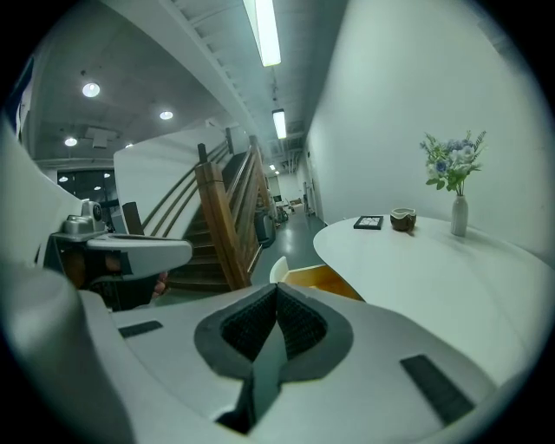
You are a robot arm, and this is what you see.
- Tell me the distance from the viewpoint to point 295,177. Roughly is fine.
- around 191 inches
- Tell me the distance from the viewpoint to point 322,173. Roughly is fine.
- around 91 inches
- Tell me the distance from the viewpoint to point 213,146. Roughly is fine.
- around 138 inches
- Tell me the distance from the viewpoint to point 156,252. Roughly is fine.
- around 4 inches
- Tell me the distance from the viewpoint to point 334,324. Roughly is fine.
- around 2 inches
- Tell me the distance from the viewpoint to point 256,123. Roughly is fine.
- around 98 inches
